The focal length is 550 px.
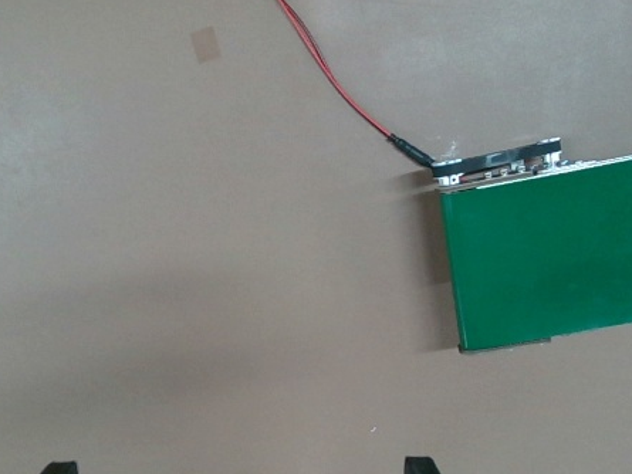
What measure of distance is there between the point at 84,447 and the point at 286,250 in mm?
328

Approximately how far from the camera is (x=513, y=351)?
1.930 feet

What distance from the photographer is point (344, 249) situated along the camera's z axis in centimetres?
56.9

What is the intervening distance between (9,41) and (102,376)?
0.359m

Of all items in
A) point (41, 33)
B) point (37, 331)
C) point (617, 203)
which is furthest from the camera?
point (37, 331)

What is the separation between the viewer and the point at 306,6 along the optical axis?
0.531 meters

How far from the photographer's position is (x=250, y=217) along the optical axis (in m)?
0.562

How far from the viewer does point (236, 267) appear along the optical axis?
0.570 metres

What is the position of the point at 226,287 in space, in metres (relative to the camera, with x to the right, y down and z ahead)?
(-0.095, 0.053, 0.574)

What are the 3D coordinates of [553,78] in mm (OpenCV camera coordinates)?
(225, -150, 545)

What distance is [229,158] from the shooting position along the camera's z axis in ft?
1.813

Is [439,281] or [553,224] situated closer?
[553,224]

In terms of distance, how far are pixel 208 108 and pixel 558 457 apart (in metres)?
0.530

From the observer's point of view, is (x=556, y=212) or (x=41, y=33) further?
(x=41, y=33)

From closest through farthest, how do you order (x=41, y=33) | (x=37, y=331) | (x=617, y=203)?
1. (x=617, y=203)
2. (x=41, y=33)
3. (x=37, y=331)

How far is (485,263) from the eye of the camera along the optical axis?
50.3cm

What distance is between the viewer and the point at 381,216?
56.4cm

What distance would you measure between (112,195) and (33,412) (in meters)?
0.270

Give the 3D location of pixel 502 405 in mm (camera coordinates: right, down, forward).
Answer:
(200, 182, 598)

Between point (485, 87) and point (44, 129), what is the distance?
43.8cm

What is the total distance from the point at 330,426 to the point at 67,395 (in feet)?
0.972

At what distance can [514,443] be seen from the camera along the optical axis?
60.5 centimetres

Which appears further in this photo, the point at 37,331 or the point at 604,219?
the point at 37,331
